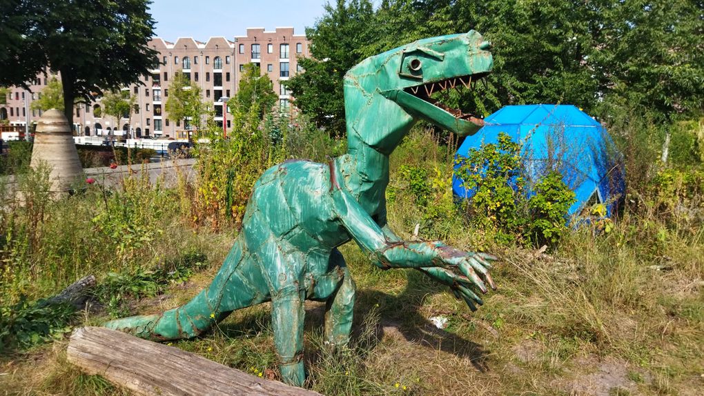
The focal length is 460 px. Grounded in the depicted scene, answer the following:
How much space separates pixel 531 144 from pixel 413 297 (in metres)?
3.20

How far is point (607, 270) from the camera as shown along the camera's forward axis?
4.11 metres

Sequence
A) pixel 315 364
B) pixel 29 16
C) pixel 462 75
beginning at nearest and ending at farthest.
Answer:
pixel 462 75 → pixel 315 364 → pixel 29 16

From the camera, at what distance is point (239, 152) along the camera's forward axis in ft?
20.9

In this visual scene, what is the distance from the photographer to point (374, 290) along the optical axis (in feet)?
14.4

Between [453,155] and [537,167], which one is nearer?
[537,167]

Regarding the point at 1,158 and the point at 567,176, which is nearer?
the point at 567,176

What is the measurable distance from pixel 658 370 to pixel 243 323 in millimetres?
2898

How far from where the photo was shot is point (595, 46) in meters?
12.6

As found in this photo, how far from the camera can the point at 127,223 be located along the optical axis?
4.65m

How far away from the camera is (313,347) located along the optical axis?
3.04m

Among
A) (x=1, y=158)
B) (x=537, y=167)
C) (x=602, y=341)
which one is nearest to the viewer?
(x=602, y=341)

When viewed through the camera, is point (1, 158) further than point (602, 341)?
Yes

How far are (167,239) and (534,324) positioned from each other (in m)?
3.93

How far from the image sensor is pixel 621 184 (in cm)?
618

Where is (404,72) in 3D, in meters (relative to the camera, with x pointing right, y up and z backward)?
(0.23, 0.54, -1.98)

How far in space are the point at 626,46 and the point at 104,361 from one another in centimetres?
1343

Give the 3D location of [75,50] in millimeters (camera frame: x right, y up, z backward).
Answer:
(-9338, 5001, -15578)

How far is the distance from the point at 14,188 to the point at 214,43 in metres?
51.2

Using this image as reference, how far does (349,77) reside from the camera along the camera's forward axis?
217cm

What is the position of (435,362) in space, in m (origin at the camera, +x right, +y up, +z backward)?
(0.57, -1.11, -3.11)

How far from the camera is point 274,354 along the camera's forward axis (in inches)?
112

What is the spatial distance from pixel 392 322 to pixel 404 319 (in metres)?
0.13
